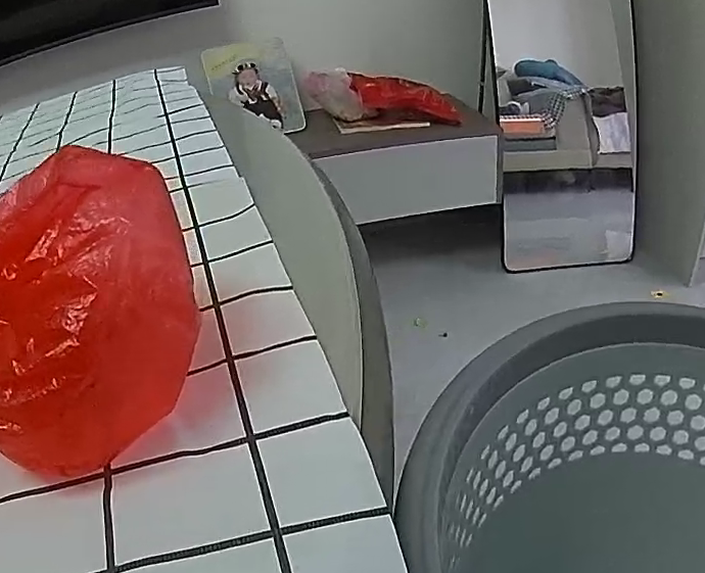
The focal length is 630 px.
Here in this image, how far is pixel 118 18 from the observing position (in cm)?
124.7

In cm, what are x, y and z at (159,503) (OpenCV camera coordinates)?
(-5.6, 6.2, 16.8)

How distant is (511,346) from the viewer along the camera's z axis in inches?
10.22

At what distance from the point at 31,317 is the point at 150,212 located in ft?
0.15

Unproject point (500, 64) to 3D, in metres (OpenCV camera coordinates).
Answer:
(0.354, -0.541, 1.409)

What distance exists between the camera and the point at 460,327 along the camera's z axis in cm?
141.5

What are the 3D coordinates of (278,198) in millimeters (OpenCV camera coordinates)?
(-38, -48, 336)

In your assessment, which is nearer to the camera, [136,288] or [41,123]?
[136,288]

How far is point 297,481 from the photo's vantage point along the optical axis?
172 mm

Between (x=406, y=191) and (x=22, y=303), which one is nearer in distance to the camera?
(x=22, y=303)

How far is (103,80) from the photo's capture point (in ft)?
4.42

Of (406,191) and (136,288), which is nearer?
(136,288)

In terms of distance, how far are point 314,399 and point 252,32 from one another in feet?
4.50

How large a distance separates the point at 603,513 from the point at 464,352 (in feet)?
3.36

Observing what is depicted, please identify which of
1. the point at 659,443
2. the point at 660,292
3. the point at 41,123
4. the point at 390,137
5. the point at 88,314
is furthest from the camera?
the point at 660,292

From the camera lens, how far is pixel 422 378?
127.7 cm

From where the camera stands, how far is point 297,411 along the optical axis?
19.6 centimetres

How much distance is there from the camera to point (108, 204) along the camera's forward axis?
0.566ft

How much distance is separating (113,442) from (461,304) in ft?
4.46

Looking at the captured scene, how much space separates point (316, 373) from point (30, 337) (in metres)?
0.10

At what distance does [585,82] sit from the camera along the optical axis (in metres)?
1.47

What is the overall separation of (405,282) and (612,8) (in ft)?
3.02

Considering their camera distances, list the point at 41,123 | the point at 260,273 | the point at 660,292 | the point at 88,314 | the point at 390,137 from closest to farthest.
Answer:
the point at 88,314
the point at 260,273
the point at 41,123
the point at 390,137
the point at 660,292
